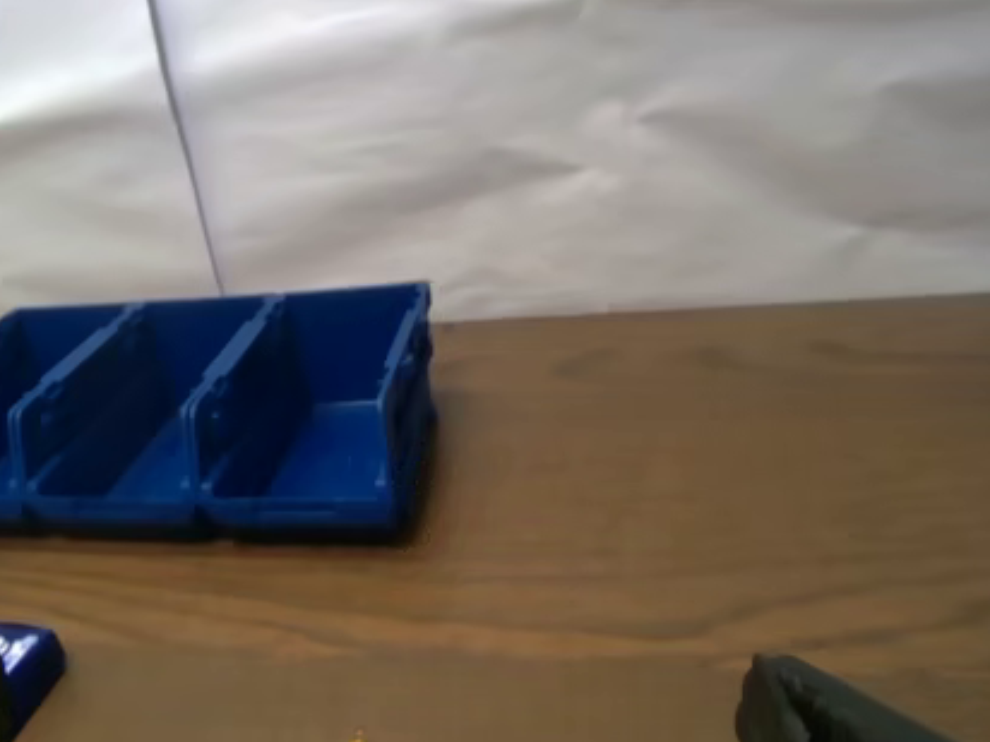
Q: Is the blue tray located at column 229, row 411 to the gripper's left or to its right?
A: left
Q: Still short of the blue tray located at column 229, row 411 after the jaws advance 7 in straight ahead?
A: yes
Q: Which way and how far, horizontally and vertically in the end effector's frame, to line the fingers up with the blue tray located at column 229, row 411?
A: left: 3.4 in, down: 4.7 in
